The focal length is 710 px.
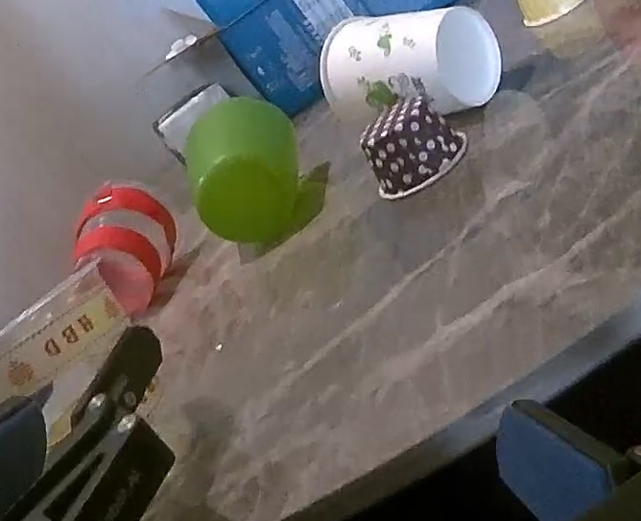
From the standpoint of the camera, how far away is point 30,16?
0.817 m

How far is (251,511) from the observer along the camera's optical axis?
0.203 metres

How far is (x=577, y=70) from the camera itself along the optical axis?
0.308 meters

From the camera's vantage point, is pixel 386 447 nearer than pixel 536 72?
Yes

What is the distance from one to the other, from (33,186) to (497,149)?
2.463ft

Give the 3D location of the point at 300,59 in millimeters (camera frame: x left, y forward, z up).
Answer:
(17, 627, 180)

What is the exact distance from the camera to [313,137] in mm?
527

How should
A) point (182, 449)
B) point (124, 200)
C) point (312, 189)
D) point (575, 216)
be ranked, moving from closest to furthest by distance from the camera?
point (575, 216) → point (182, 449) → point (312, 189) → point (124, 200)

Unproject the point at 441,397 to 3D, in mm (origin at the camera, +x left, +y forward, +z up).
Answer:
(-33, 191, -37)

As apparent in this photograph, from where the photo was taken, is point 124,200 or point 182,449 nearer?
point 182,449

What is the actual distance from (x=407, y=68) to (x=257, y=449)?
20.1 cm

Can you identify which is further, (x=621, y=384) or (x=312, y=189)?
(x=312, y=189)

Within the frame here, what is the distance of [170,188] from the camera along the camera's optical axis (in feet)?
2.547

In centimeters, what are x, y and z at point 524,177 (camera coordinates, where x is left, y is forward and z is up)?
(-7.7, 26.3, 3.1)

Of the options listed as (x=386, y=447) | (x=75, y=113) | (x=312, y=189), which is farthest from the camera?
(x=75, y=113)

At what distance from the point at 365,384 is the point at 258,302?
0.400 ft

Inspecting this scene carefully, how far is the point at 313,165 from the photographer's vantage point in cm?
46.6

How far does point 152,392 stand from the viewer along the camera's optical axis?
324mm

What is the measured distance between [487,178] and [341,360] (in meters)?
0.097

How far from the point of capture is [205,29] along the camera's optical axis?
2.236 feet

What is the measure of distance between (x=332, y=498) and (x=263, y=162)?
0.736 ft

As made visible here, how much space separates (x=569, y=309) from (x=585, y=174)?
70 mm

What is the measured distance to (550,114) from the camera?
0.290 m
